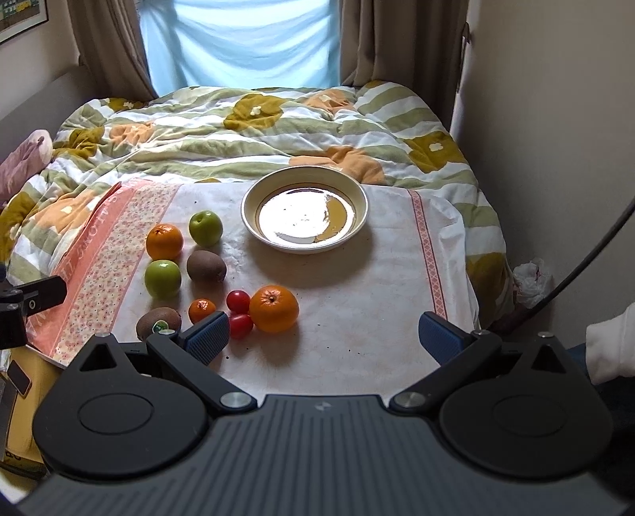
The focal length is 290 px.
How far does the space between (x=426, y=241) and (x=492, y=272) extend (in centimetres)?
31.2

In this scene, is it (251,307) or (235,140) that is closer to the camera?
(251,307)

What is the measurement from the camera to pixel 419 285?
393 mm

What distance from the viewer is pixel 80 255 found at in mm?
415

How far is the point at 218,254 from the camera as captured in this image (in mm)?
428

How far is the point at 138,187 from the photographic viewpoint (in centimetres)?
55.4

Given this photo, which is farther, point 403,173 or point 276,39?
point 276,39

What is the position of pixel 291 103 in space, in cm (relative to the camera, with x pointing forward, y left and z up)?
(102.9, 11.1, 53.3)

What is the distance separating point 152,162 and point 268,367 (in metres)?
0.94

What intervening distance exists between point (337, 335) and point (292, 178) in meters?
0.29

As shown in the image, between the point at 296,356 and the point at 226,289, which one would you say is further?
the point at 226,289

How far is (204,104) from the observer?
116.5 centimetres

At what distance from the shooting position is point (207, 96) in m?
1.18

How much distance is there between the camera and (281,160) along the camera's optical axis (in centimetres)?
87.5

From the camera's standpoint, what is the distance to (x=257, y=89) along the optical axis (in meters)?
1.29

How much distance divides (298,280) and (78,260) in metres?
0.41

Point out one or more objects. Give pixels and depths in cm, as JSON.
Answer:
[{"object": "empty plate", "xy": [254, 222], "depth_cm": 45.4}, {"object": "cloth", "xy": [357, 286], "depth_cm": 39.4}]

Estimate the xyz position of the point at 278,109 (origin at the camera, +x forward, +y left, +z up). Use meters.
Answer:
(1.023, 0.158, 0.503)
